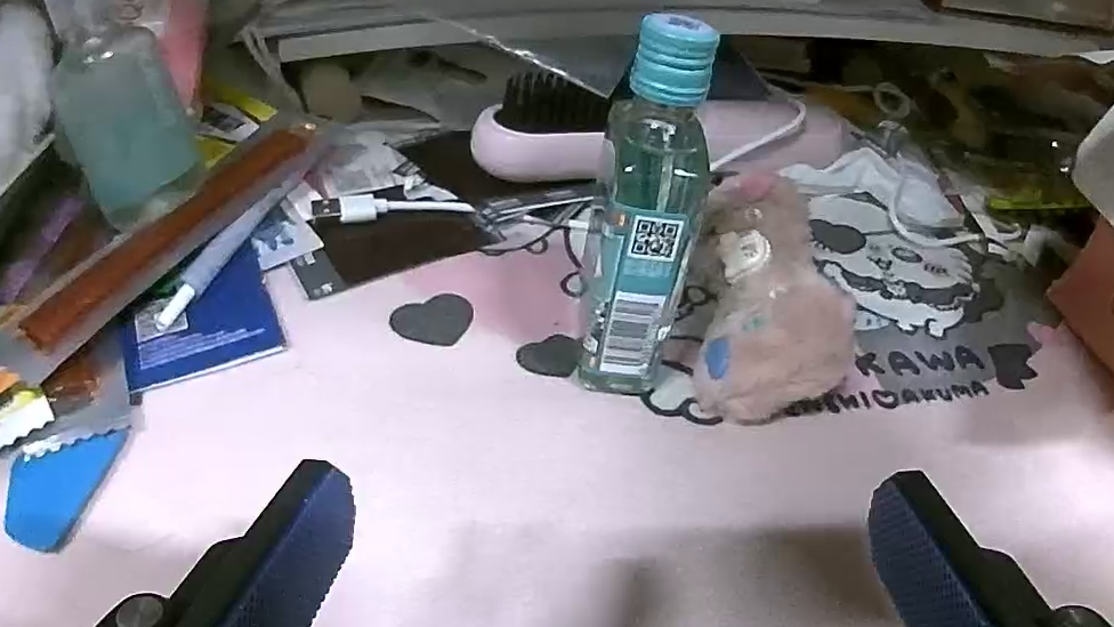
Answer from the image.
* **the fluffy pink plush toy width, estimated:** 0.044 metres.
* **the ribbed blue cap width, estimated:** 0.020 metres.
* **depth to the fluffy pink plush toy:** 0.205 metres.
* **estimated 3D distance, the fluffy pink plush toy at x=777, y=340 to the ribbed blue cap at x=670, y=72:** 0.086 metres.
